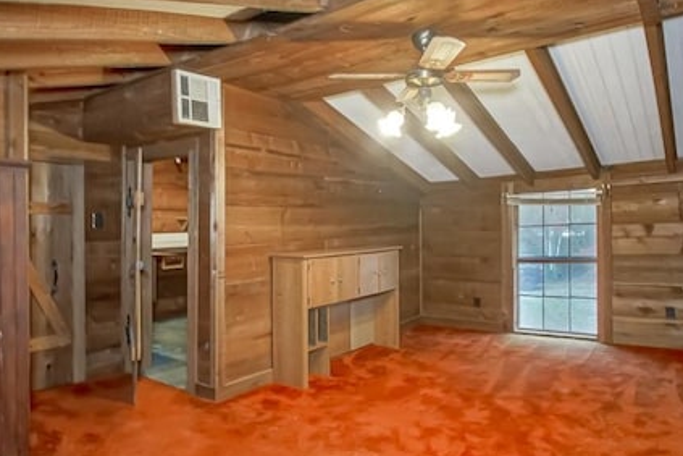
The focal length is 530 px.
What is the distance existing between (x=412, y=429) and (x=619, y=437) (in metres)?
1.29

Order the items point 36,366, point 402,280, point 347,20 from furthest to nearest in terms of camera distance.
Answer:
1. point 402,280
2. point 36,366
3. point 347,20

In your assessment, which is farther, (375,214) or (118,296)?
(375,214)

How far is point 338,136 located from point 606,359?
11.1 ft

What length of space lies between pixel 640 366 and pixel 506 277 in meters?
1.76

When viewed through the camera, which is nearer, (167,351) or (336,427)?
(336,427)

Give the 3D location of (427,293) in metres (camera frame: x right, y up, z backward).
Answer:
(1.12, -0.85, -6.89)

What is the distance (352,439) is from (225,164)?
2179mm

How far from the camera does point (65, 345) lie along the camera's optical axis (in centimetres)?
452

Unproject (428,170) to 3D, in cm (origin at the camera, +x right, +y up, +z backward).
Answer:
(105, 69, -630)

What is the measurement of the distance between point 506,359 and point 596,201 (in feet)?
6.78

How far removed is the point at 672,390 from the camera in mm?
4120

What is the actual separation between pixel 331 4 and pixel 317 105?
2.07m

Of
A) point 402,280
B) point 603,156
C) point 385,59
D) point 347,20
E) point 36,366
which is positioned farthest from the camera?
point 402,280

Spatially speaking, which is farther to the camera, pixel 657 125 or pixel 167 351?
pixel 167 351

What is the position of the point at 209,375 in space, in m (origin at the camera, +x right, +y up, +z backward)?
(-1.01, -1.13, -4.09)

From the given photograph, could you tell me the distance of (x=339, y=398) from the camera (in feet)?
13.3

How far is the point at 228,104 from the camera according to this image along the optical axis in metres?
4.11

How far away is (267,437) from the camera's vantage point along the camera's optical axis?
3.38 meters

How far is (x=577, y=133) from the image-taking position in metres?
4.57

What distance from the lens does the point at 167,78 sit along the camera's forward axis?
3.74 metres

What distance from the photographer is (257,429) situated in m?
3.51

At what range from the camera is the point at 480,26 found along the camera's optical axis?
9.42 feet
